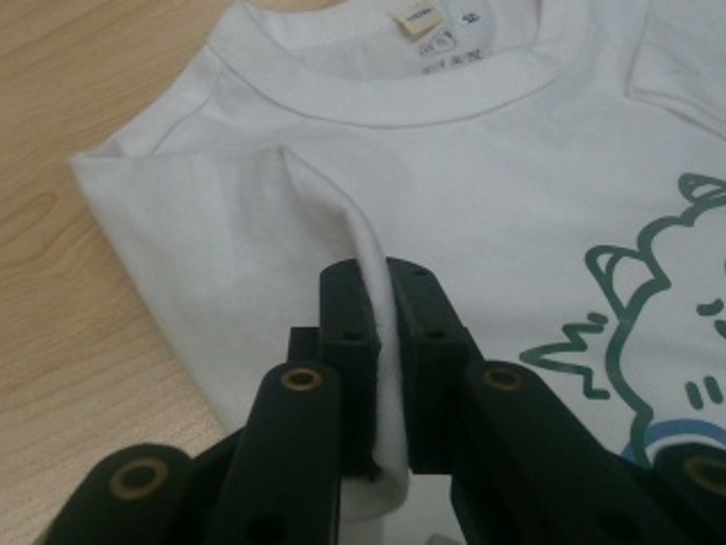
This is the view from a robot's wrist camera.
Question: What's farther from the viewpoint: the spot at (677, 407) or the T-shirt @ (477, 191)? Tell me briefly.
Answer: The T-shirt @ (477, 191).

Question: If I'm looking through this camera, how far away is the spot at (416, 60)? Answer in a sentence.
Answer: That's 17.7 centimeters.

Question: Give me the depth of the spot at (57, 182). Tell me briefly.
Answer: 14.7 centimeters, roughly.

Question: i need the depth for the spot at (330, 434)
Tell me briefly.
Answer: Roughly 6.1 centimeters from the viewpoint.

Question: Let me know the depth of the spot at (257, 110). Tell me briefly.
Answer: Depth: 16.2 centimeters.

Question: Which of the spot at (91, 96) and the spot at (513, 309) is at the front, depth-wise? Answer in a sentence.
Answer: Pretty sure it's the spot at (513, 309).

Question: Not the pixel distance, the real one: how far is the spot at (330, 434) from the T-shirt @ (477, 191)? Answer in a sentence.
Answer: They're about 11.4 centimeters apart.

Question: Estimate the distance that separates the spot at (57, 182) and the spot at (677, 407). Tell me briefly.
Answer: Best guess: 18.3 centimeters.

